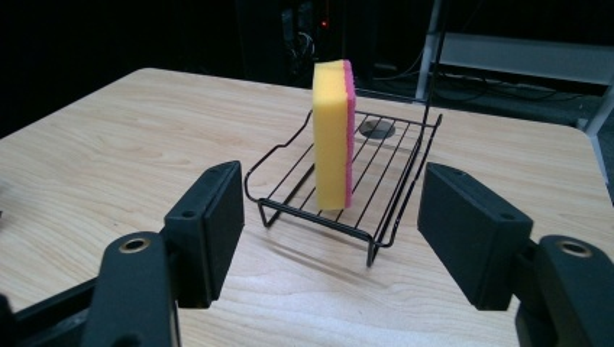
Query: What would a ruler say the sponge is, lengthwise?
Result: approx. 0.13 metres
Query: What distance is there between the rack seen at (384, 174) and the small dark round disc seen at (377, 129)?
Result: approx. 0.09 metres
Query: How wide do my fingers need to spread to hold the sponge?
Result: approx. 0.03 metres
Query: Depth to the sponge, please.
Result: approx. 0.23 metres
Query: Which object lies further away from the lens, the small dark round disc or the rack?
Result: the small dark round disc
